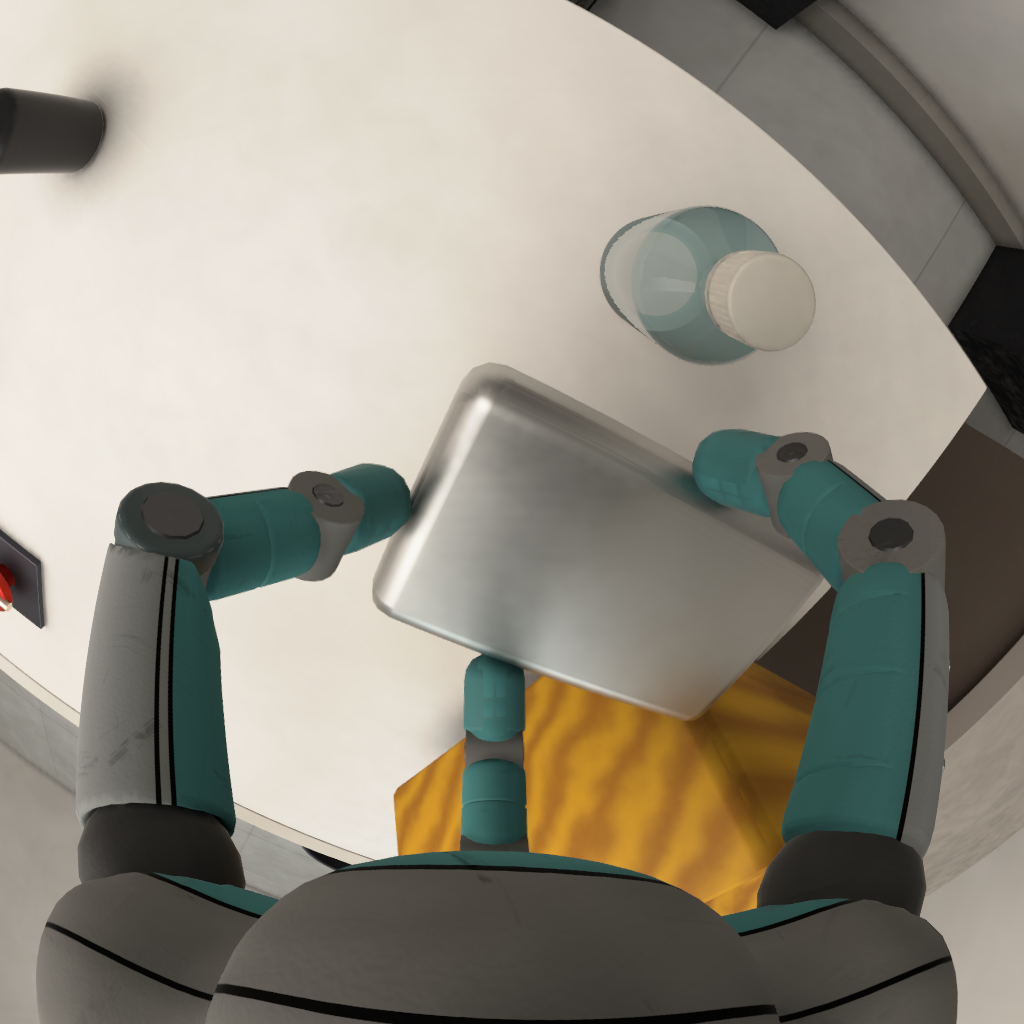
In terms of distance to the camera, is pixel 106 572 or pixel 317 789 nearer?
pixel 106 572

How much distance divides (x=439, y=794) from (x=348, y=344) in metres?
0.284

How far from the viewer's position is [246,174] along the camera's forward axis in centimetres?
22.1

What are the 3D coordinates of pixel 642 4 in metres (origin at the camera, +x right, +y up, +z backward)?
(0.244, 0.950, -0.653)

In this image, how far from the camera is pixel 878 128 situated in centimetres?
71.9

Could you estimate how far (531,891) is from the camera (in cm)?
2.6

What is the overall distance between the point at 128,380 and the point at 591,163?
11.99 inches

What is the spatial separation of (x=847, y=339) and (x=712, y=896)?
0.293 meters

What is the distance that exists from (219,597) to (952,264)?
1429mm

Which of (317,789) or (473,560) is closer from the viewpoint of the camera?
(473,560)

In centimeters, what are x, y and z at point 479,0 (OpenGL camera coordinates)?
(-1.6, 25.6, -17.9)

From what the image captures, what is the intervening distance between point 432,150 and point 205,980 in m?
0.293

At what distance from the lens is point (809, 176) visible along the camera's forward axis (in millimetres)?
215

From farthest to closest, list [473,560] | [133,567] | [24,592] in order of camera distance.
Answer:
[24,592], [473,560], [133,567]

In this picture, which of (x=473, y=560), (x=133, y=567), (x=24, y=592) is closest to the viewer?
(x=133, y=567)

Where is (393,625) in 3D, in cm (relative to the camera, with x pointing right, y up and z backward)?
(-8.2, -7.9, -35.8)

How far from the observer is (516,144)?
0.716 feet

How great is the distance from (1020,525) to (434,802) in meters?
0.743

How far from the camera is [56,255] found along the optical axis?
23.2cm

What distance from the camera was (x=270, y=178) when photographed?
224 mm

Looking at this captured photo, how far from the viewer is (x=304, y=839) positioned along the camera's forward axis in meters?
0.530

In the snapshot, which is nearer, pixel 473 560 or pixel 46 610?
pixel 473 560

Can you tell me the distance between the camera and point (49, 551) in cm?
34.3
